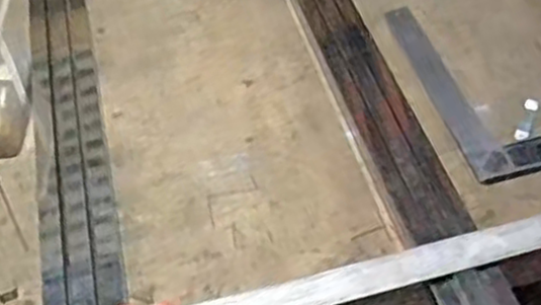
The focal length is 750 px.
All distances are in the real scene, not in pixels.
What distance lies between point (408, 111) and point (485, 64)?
0.156 meters

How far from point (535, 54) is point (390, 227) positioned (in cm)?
36.2

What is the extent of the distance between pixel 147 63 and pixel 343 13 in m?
0.292

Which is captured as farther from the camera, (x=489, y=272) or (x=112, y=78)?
(x=112, y=78)

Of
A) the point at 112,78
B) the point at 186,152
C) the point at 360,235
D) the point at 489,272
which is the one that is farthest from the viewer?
the point at 112,78

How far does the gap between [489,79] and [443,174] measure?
20.2 cm

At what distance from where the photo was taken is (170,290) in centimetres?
82.9

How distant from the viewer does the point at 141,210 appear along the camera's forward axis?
0.897 m

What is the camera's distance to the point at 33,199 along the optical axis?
0.904 m

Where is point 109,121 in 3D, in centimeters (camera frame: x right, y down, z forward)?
(-21.4, -4.2, 99.5)

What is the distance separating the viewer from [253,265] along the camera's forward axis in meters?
0.842

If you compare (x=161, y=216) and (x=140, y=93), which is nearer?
(x=161, y=216)

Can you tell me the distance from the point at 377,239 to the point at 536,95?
0.306 m

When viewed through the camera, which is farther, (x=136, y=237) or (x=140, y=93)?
(x=140, y=93)

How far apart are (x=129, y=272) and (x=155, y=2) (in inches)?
18.92

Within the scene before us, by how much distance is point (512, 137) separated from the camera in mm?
927

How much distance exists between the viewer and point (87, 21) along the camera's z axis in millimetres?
1134

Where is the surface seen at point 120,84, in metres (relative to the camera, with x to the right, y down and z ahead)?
(-0.208, -0.095, 1.039)

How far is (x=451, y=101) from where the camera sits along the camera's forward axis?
0.978 meters

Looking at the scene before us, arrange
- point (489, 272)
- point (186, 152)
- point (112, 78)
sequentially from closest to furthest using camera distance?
point (489, 272), point (186, 152), point (112, 78)

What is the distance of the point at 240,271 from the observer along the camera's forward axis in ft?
2.752

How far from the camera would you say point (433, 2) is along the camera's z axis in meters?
1.091

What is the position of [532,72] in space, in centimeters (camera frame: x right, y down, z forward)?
(35.4, -10.8, 99.4)
